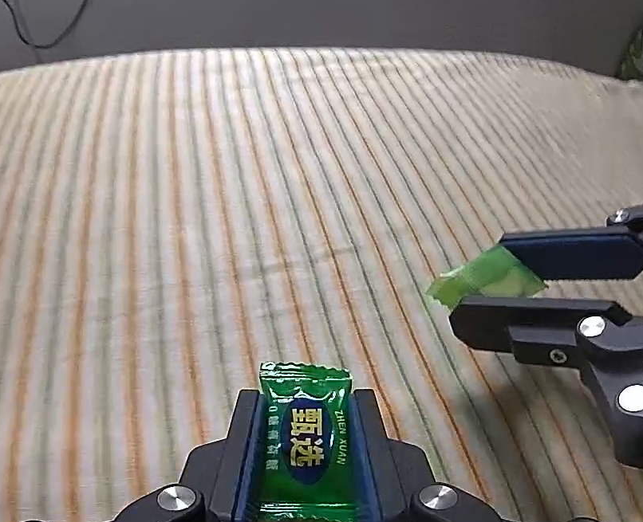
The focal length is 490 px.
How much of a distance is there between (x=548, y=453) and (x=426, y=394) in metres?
0.047

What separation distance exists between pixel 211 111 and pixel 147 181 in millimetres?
63

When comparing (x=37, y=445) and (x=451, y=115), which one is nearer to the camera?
(x=37, y=445)

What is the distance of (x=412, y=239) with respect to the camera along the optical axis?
20.2cm

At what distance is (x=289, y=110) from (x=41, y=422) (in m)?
0.195

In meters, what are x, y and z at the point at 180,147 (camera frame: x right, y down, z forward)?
(-0.066, -0.053, 0.220)

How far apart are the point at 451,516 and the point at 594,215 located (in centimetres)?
21.3

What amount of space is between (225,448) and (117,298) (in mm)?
88

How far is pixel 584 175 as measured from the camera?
259 millimetres

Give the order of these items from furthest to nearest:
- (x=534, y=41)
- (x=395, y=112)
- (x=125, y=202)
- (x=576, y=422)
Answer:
(x=534, y=41), (x=395, y=112), (x=125, y=202), (x=576, y=422)

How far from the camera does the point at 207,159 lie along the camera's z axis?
0.710 feet

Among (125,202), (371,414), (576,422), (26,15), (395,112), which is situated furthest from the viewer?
(26,15)

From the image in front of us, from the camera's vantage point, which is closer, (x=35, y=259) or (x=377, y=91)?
(x=35, y=259)

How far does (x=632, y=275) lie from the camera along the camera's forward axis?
0.141 m

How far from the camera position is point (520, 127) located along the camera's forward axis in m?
0.281

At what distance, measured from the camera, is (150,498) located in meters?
0.075

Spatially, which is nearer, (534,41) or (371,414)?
(371,414)

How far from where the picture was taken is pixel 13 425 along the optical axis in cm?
12.0

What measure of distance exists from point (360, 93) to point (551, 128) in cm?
12.9

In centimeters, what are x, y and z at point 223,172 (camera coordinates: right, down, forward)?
(-4.3, -3.9, 21.3)

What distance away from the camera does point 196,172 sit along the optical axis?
0.210 meters

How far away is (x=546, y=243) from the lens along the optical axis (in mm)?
156

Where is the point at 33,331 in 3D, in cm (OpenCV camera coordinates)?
(-9.7, 2.3, 14.4)
